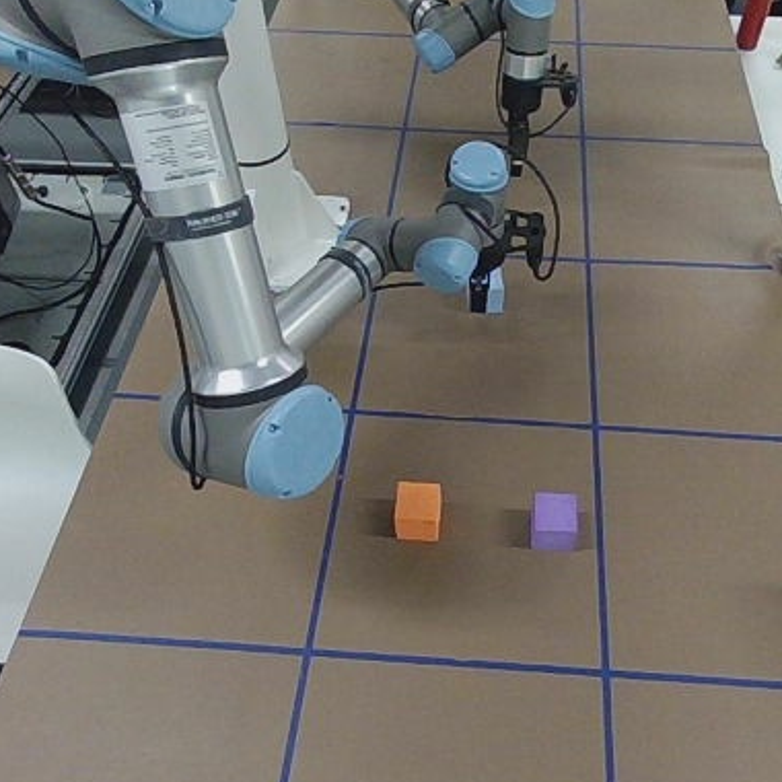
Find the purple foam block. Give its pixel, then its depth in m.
(556, 513), 1.071 m
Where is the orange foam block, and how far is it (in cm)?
(418, 507), 107.1 cm
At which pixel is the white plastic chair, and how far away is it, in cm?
(5, 427), 153.5 cm
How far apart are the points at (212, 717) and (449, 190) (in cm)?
74.8
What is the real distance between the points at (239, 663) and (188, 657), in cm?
7.0
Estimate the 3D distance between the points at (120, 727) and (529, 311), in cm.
91.7
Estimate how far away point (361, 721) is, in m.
0.97
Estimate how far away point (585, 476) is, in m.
1.18
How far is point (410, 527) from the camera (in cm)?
109.5
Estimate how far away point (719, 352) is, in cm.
132.1
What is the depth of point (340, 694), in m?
0.98
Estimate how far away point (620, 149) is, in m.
1.66
